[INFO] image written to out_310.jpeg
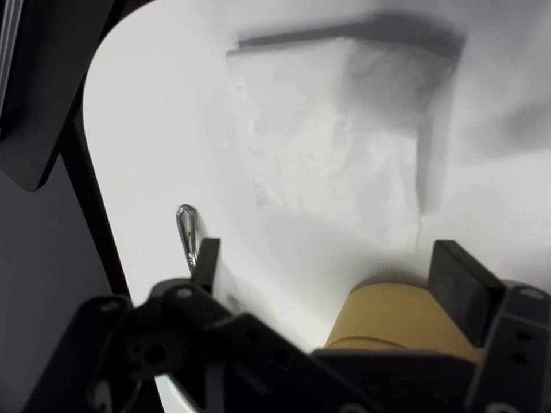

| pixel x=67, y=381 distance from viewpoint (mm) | 79 |
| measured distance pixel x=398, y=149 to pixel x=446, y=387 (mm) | 154 |
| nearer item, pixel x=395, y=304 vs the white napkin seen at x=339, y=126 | white napkin seen at x=339, y=126 |
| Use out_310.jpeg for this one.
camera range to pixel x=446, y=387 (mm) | 87 |
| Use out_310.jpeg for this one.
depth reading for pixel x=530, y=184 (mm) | 206 |
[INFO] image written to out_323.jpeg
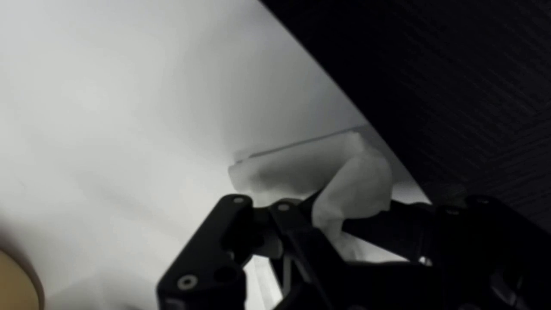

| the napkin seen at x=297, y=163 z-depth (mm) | 152 |
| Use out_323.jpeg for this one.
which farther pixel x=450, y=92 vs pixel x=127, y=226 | pixel x=450, y=92 |
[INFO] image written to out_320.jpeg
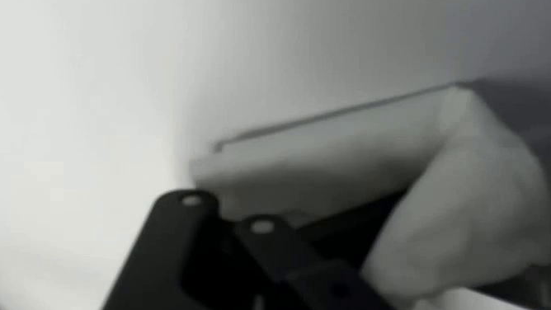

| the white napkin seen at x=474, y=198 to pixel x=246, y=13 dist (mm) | 63 |
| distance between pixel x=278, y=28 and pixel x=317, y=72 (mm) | 13 |
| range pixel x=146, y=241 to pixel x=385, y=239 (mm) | 49 |
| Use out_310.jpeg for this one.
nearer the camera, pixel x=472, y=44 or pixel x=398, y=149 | pixel x=472, y=44 |
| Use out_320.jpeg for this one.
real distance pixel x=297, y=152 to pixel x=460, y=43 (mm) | 44 |
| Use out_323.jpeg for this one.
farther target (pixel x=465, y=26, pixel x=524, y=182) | pixel x=524, y=182 |
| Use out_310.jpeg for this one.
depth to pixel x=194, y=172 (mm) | 305 |
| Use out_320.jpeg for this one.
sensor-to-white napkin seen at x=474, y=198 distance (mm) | 127 |
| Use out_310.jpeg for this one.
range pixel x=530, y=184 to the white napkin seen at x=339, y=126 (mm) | 93 |
